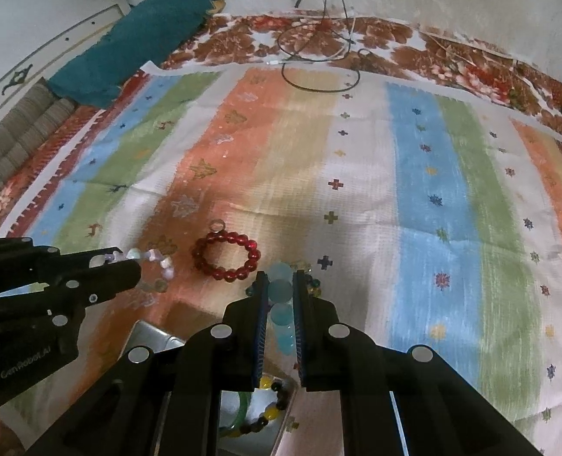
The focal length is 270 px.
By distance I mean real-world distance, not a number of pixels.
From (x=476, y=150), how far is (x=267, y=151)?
0.371m

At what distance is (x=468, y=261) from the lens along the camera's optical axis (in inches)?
10.31

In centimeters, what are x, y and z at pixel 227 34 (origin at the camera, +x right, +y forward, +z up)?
(-17.2, 66.9, 60.8)

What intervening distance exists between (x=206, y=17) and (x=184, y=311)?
3.167ft

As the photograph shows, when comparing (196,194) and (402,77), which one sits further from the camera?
(402,77)

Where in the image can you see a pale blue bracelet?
(281, 307)

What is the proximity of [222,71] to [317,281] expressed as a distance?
55.0 centimetres

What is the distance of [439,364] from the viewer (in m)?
0.060

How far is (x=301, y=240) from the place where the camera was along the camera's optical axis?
0.301 m

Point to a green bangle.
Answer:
(244, 407)

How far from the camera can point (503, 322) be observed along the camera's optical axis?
0.216 m

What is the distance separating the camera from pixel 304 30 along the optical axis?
0.636m

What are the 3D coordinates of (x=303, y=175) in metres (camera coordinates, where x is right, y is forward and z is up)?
(0.030, 0.354, 0.071)

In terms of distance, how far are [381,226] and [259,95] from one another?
1.144ft

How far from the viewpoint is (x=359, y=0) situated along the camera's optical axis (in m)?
0.595

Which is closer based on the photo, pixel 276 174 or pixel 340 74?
pixel 276 174

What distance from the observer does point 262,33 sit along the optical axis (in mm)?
645

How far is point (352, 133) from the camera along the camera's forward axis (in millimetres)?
397

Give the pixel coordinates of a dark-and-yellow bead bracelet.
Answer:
[268,411]

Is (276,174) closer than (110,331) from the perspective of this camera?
No
